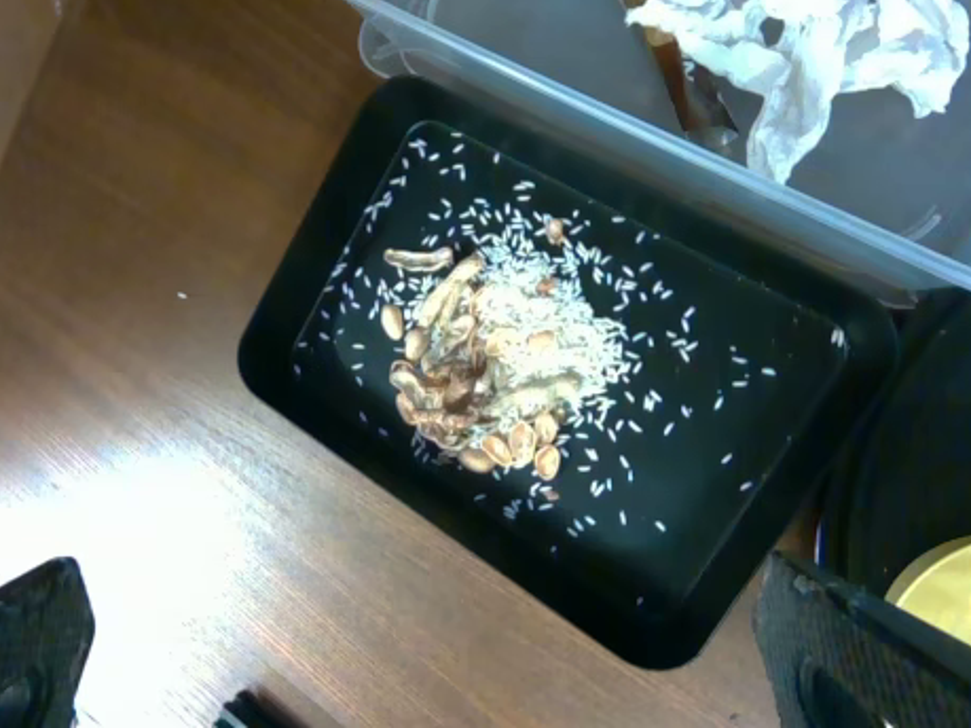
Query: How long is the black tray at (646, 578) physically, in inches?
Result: 11.1
